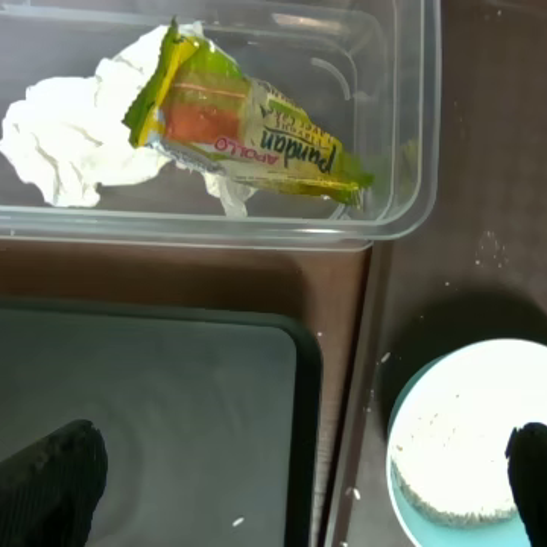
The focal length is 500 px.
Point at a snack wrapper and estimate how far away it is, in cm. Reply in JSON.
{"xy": [208, 114], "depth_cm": 22.4}
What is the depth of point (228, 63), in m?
0.222
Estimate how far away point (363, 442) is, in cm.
28.5
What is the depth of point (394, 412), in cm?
27.3
